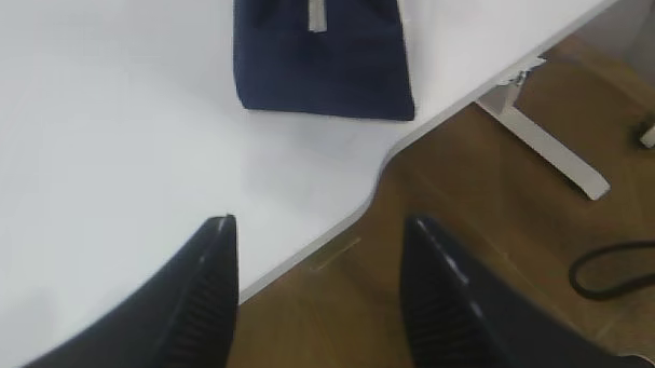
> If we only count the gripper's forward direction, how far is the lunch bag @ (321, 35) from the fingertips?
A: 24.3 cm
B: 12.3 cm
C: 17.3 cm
A
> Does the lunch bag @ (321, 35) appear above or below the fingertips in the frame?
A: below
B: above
B
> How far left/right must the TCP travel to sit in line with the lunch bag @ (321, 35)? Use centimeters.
0.4 cm to the right.
